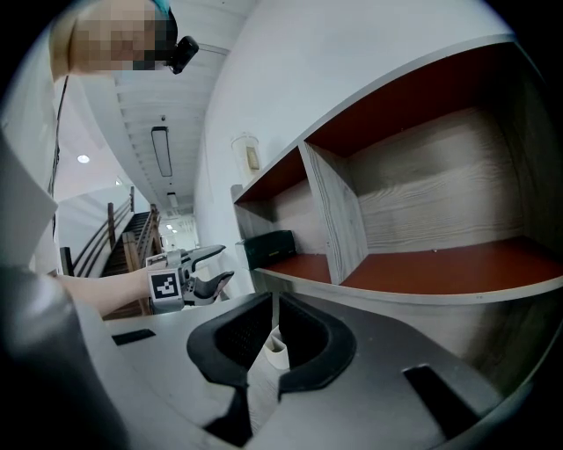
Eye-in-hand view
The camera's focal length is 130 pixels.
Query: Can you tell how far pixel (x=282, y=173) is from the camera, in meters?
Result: 0.27 meters
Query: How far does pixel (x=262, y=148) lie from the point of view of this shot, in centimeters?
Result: 45 centimeters
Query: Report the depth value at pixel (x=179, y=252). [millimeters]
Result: 233 millimeters
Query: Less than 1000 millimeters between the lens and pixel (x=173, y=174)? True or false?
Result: false
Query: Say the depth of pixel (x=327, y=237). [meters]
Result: 0.16 meters
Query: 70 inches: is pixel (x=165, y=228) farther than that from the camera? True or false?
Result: true
